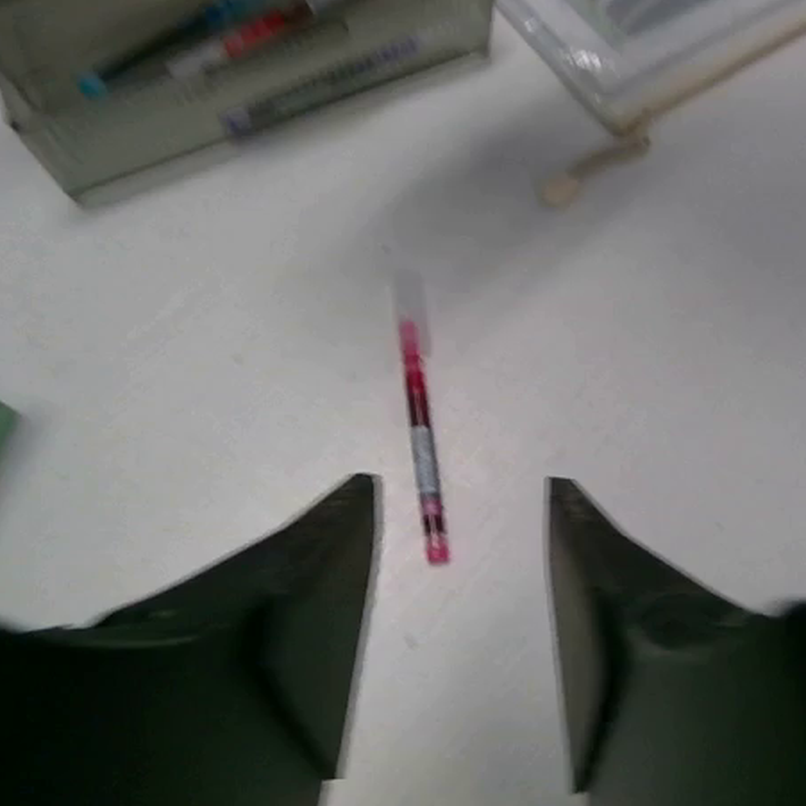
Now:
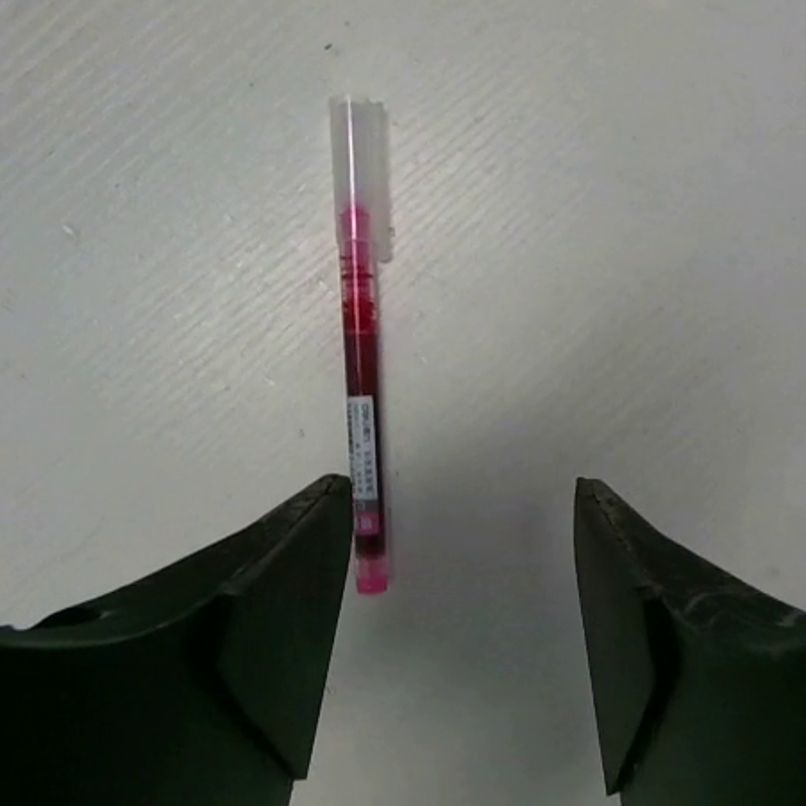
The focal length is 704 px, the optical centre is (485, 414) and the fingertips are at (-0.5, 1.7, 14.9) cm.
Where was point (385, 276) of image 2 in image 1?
[429, 361]
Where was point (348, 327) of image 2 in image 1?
[408, 389]
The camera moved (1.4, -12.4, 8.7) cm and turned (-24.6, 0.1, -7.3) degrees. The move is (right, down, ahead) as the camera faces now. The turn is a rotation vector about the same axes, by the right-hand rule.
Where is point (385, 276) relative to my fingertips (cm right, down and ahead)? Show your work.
Match in image 1: (429, 361)
Lens distortion: small
Corrected for the turn = (429, 361) rotated by (24.6, -0.1, 7.3) degrees = (449, 18)
Disparity in y = 18 - 276 = -258 px
Pixels from centre = 18 - 414 = -396 px
Depth = (focal length * move down - pixels from centre * move ahead) / disparity = (704 * (-12.4) - (-396) * 8.7) / (-258) = (-8729.6 - (-3445.2)) / (-258) = -5284.4 / (-258) = 20.5 cm
Right of the camera = (x - centre x) * depth / focal length = (385 - 485) * 20.5 / 704 = -2.9 cm
Down from the camera = (y - centre y) * depth / focal length = (276 - 414) * 20.5 / 704 = -4.0 cm
Offset = (right, down, depth) - fingertips = (-2.9, -4.0, 20.5) - (-0.5, 1.7, 14.9) = (-2.4, -5.7, 5.6) cm
Between the fingers? no
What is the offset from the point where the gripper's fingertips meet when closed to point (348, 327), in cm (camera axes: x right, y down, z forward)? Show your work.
Match in image 1: (408, 389)
Lens distortion: small
Corrected for the turn = (408, 389) rotated by (24.6, -0.1, 7.3) degrees = (423, 50)
Disparity in y = 50 - 327 = -277 px
Pixels from centre = 50 - 414 = -364 px
Depth = (focal length * move down - pixels from centre * move ahead) / disparity = (704 * (-12.4) - (-364) * 8.7) / (-277) = (-8729.6 - (-3166.8)) / (-277) = -5562.8 / (-277) = 20.1 cm
Right of the camera = (x - centre x) * depth / focal length = (348 - 485) * 20.1 / 704 = -3.9 cm
Down from the camera = (y - centre y) * depth / focal length = (327 - 414) * 20.1 / 704 = -2.5 cm
Offset = (right, down, depth) - fingertips = (-3.9, -2.5, 20.1) - (-0.5, 1.7, 14.9) = (-3.4, -4.2, 5.2) cm
Between the fingers? no
